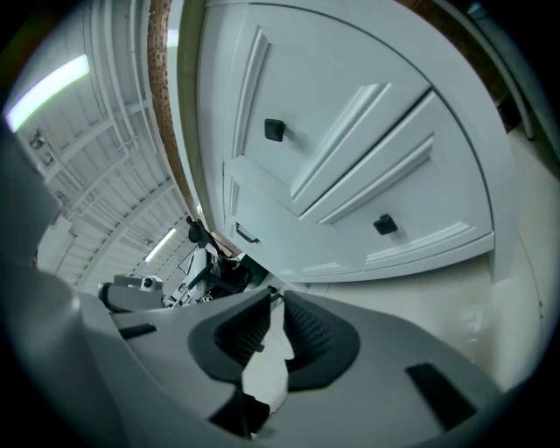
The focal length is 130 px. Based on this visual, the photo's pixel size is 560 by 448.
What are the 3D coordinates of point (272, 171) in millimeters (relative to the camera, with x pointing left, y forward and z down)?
(12, 229, -94)

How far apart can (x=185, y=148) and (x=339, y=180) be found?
33.9 centimetres

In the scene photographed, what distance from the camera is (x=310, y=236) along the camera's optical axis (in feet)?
1.006

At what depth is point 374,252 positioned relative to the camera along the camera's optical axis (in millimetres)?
243

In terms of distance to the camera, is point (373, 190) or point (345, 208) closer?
point (373, 190)

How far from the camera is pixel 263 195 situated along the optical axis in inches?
11.01

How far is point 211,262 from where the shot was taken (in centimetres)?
86.4

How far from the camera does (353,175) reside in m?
0.156

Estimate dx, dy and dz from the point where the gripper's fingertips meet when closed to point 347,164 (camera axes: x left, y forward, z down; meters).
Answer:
(-0.095, 0.045, -0.129)

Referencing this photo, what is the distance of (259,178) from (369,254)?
0.283 meters

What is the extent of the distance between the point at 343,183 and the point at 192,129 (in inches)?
12.82

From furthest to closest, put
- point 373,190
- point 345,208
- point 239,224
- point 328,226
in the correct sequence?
point 239,224 > point 328,226 > point 345,208 > point 373,190

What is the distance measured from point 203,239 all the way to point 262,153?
1071mm

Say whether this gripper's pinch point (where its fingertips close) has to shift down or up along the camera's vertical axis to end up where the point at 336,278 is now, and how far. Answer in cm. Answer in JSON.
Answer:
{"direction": "down", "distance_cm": 12.4}

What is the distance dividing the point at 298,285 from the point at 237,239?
0.458m

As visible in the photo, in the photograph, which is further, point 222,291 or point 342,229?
point 222,291

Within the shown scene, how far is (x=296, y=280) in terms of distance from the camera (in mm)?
647

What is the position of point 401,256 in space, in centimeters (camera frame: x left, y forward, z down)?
(-22.8, 19.4, 6.3)

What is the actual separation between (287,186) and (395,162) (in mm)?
170

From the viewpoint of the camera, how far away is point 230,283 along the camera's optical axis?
80.2cm

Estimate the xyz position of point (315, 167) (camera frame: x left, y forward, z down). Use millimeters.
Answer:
(-53, 183, -82)

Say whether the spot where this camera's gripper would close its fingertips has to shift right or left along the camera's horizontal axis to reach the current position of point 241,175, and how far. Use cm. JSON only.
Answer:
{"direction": "left", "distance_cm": 7.5}

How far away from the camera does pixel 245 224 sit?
45.3 cm

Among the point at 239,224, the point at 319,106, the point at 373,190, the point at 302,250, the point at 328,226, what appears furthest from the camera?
the point at 239,224

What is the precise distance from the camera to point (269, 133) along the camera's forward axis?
0.164m

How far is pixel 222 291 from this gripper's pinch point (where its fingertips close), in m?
0.868
